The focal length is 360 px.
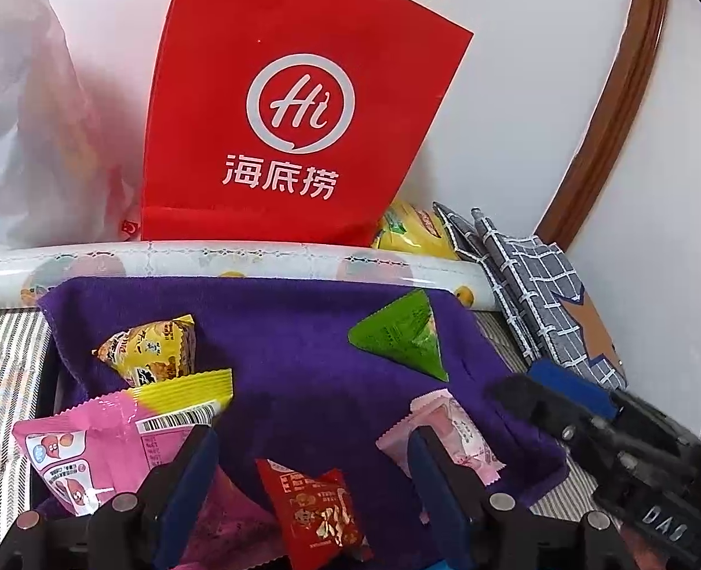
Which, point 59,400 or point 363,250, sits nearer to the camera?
point 59,400

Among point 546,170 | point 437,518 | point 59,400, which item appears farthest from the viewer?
point 546,170

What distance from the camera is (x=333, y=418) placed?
0.712 ft

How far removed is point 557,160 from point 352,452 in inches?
24.69

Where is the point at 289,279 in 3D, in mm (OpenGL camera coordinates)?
(-46, 5, -266)

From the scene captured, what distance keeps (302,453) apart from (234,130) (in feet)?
0.76

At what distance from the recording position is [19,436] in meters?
0.09

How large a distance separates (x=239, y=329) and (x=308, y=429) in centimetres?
8.8

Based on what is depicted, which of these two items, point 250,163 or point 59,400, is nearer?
point 59,400

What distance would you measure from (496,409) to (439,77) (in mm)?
279

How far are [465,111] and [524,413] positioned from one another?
0.43 m

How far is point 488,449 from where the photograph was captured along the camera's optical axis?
0.23 meters

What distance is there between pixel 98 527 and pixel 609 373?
0.56 meters

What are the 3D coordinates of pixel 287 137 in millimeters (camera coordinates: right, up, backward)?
(-47, 119, -263)

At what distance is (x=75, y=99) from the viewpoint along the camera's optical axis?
0.18 meters

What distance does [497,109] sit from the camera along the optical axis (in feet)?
1.46

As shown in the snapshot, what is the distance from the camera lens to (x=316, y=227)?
32.4cm

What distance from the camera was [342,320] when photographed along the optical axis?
28.9 centimetres

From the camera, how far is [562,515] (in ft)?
0.71

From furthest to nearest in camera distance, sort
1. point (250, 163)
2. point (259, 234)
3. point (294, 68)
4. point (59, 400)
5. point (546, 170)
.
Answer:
point (546, 170)
point (259, 234)
point (250, 163)
point (294, 68)
point (59, 400)

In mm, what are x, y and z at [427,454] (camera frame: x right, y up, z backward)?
(24, -49, -95)

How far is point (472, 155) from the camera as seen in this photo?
48.8cm

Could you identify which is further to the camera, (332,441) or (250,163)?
(250,163)
